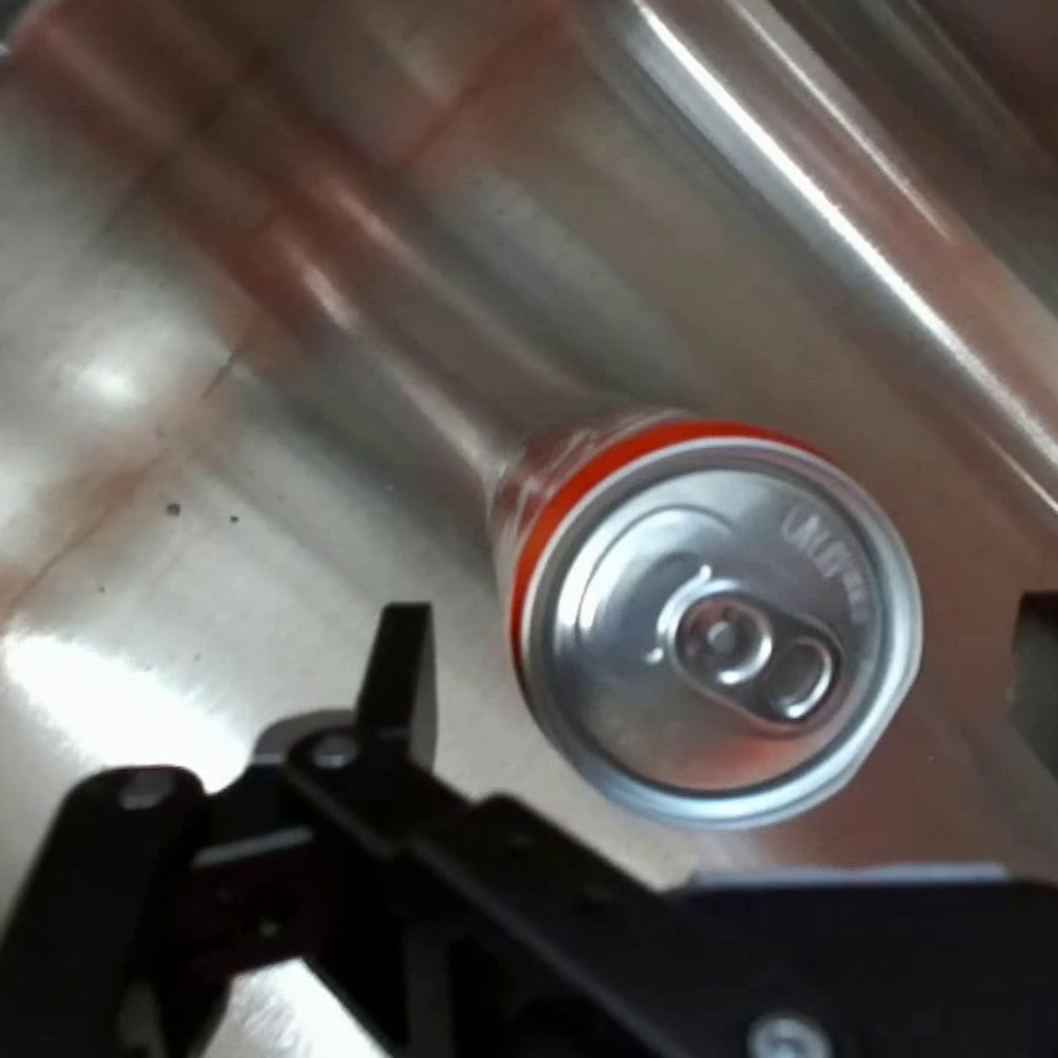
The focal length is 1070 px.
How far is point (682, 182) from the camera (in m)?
0.222
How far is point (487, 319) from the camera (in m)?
0.229
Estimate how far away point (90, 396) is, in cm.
22.4
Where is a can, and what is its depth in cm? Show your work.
Pixel: (704, 560)
Edges: (512, 650), (916, 580)
Size in the image = sqrt((916 - 512)^2 + (650 - 580)^2) = 410 px
Physical size ≈ 5.5 cm
Distance = focal length * physical size / size in the image = 1070 * 5.5 / 410 = 14.4 cm
